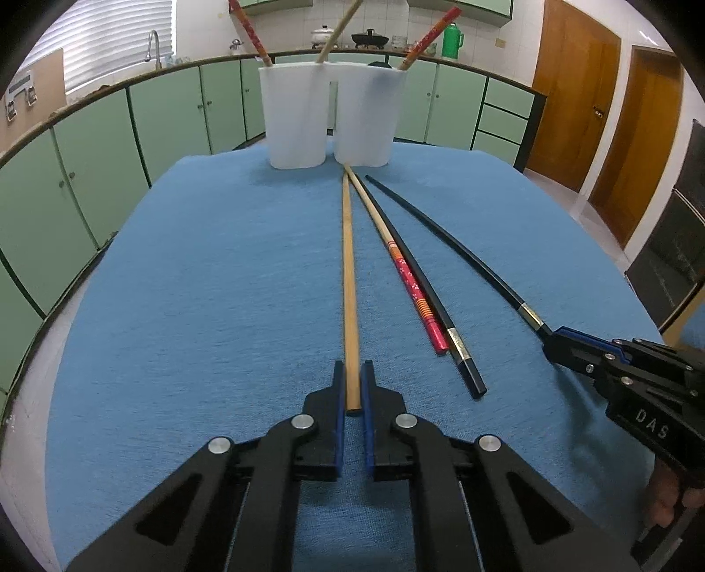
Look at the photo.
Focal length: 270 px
The spot at (370, 122) and the spot at (355, 519): which is further from the camera?

the spot at (370, 122)

Please give distance of the spot at (370, 122) from the spot at (457, 330).

0.230 meters

what's the real distance the spot at (267, 268) to the spot at (355, 519)

0.158 meters

0.37 meters — is the spot at (457, 330) closer than that to the camera? Return a boolean.

true

From the camera, how far is the spot at (540, 207)?

0.292 meters

So which is further, the spot at (459, 304) or the spot at (201, 96)?

the spot at (201, 96)

Please report the distance between the lens and the spot at (267, 268).

0.177 meters

